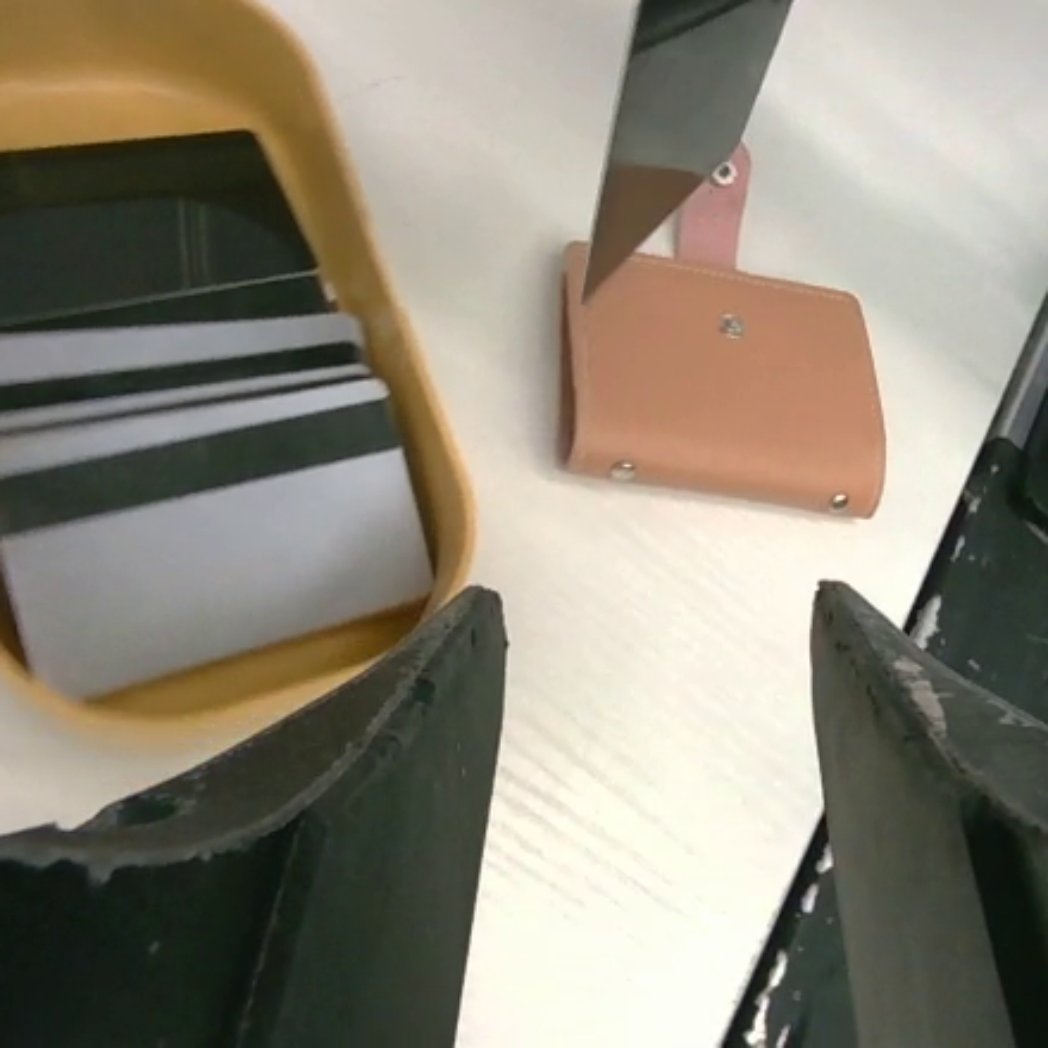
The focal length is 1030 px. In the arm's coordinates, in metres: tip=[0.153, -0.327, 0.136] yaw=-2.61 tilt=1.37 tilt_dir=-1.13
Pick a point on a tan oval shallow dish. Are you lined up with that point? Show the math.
Tan oval shallow dish: pixel (72, 1)
Where the gripper would land if lowered vertically: (459, 769)
Offset right in the picture ~ -0.122 m
Offset up in the picture ~ 0.171 m
Picture right, in the arm's axes = (cos(yaw), sin(yaw)) = (cos(-2.61), sin(-2.61)) = (-0.862, -0.507)
Picture up, in the arm's axes = (-sin(yaw), cos(yaw)) = (0.507, -0.862)
Move = offset right * picture right + offset up * picture up = -0.122 * (-0.862, -0.507) + 0.171 * (0.507, -0.862) = (0.192, -0.086) m
New position = tip + move = (0.153, -0.327) + (0.192, -0.086) = (0.345, -0.413) m
Distance to move = sqrt(0.192**2 + (-0.086)**2) = 0.210 m
Lined up (within 0.02 m)? 0.210 >= 0.02, so no
